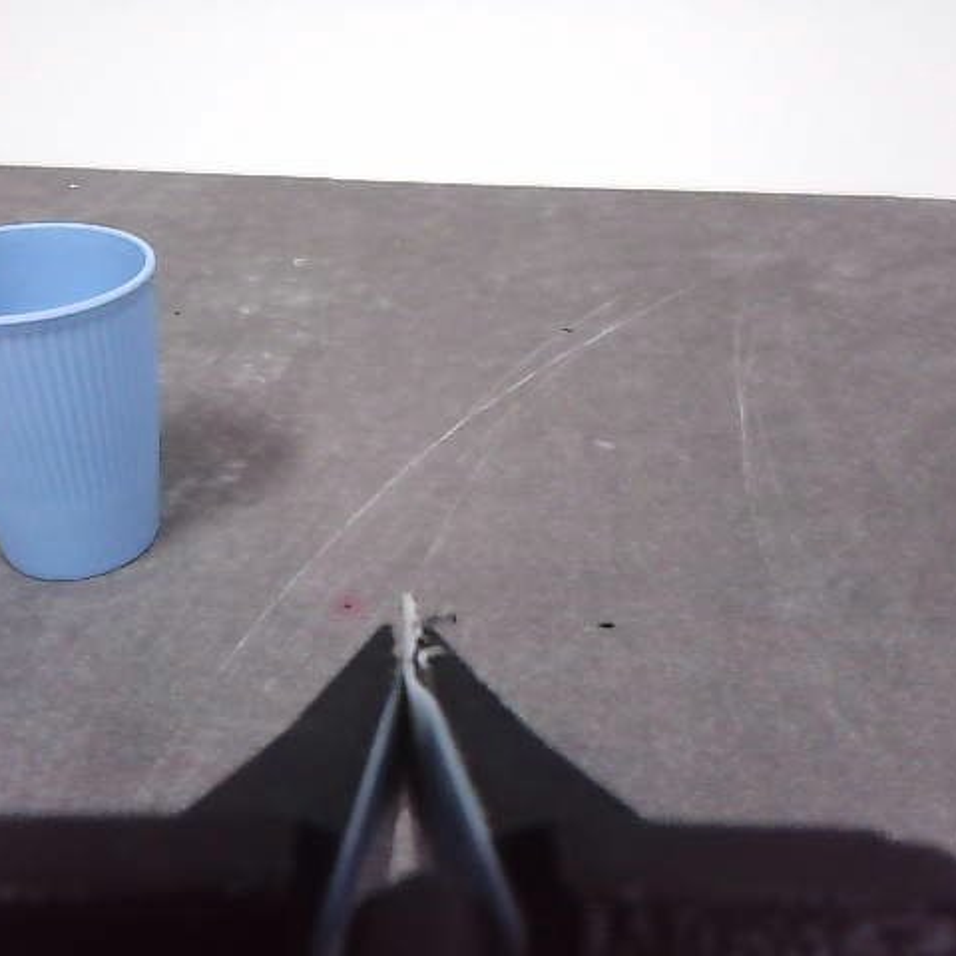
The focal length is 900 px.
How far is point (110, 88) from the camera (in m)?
0.71
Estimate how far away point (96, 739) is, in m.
0.26
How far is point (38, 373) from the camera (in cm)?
26.5
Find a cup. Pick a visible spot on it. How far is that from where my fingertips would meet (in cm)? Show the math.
Where the fingertips would meet: at (407, 648), depth ≈ 13.4 cm
Cup: at (44, 395), depth ≈ 27.0 cm
Forward = object depth − fingertip depth = 27.0 − 13.4 = 13.6 cm
Right of the fingertips ≈ -10.9 cm
Down from the fingertips ≈ -5.0 cm
Distance = √(forward² + right² + down²) = √(13.6² + (-10.9)² + (-5.0)²) = 18.1 cm
